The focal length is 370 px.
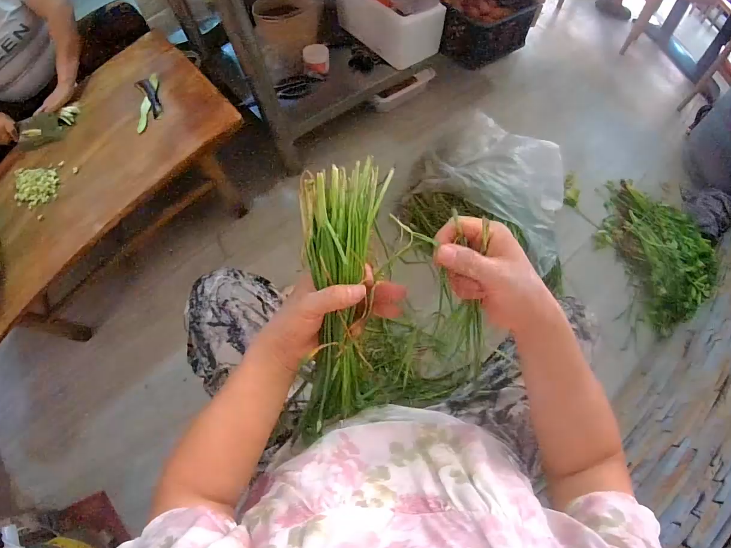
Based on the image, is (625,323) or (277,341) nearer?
(277,341)

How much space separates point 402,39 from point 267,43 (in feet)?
1.17

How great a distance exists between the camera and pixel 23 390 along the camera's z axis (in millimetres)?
770

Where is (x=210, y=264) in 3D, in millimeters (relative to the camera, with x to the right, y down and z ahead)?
(-423, -27, 949)

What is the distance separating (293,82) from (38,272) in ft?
2.60

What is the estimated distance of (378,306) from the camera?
88.8 cm

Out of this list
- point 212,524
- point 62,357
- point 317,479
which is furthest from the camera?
point 62,357

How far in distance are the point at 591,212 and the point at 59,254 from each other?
1.40 meters

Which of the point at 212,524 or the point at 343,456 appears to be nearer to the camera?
the point at 212,524

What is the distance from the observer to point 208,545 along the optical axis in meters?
0.17

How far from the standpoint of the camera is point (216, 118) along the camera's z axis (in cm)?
63.0

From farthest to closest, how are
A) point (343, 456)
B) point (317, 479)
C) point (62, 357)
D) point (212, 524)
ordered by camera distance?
point (62, 357) → point (343, 456) → point (317, 479) → point (212, 524)

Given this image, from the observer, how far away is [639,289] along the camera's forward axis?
897 mm

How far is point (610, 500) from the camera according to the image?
0.700ft

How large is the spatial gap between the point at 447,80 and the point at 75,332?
4.616 feet

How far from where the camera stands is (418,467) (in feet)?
1.01

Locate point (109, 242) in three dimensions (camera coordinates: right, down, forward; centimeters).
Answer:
(-54.5, -7.2, 65.3)

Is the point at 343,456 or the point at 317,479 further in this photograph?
the point at 343,456

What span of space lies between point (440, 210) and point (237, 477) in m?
0.76

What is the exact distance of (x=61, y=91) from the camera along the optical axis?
0.60 m

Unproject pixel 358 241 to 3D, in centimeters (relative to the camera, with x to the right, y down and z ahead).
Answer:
(-0.7, -2.9, 33.4)

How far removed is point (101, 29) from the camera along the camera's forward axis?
0.65 meters

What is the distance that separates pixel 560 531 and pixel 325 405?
0.892 ft
